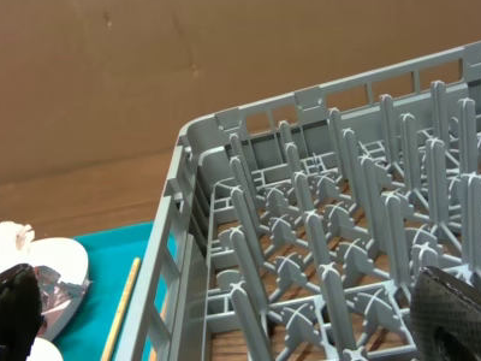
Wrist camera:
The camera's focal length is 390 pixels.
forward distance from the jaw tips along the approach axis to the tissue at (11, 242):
0.29 metres.
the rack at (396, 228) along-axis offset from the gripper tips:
0.14 metres.
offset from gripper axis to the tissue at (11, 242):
Left: 0.25 metres, down: 0.22 metres.
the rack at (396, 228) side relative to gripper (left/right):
Right.
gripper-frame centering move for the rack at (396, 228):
Right: 0.12 metres, down: 0.09 metres.
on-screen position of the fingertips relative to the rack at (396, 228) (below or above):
Below.
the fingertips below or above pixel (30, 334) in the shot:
Above.
